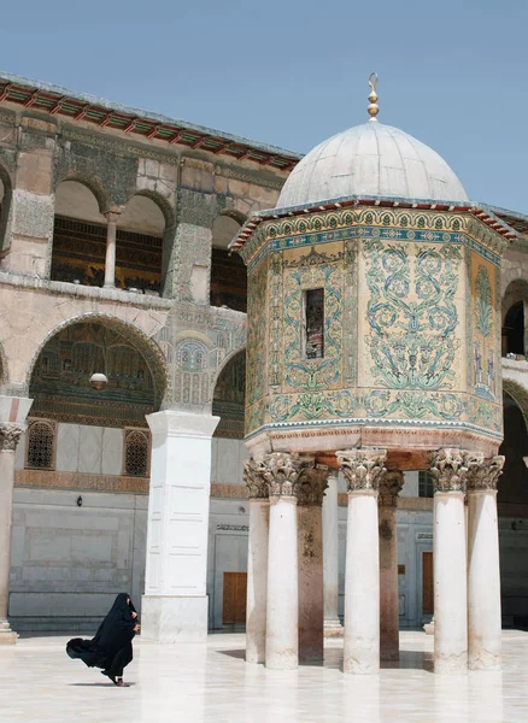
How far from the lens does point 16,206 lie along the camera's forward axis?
16.4m

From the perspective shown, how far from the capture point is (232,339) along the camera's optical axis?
59.6 feet

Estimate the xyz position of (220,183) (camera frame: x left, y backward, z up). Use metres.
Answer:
(0.73, -18.61, 2.93)

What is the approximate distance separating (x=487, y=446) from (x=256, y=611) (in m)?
3.15

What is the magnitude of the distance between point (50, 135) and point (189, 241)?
271cm

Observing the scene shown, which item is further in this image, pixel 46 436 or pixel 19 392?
pixel 46 436

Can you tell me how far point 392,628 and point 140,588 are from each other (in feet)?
27.1

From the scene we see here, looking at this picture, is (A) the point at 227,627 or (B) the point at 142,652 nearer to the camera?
(B) the point at 142,652

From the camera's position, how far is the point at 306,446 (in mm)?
12016

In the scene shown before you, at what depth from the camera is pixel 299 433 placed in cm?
1202

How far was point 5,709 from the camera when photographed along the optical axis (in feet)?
28.0

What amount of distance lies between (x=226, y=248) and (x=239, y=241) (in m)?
8.55

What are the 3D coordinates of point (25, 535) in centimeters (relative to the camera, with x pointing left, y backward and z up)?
(415, -1969, -304)

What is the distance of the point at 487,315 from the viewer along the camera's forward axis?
12.7m

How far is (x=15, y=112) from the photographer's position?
16.8 meters

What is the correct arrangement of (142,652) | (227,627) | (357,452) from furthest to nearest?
1. (227,627)
2. (142,652)
3. (357,452)

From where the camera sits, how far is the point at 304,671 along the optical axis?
11.7 metres

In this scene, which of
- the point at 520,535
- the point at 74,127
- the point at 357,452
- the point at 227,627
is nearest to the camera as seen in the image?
the point at 357,452

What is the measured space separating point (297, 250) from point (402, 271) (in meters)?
1.22

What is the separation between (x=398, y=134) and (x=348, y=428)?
11.9 ft

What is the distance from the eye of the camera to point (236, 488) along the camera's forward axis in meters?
22.1

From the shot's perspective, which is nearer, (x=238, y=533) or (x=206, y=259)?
(x=206, y=259)

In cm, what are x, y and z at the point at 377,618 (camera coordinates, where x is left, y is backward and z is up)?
(-114, -1134, -259)
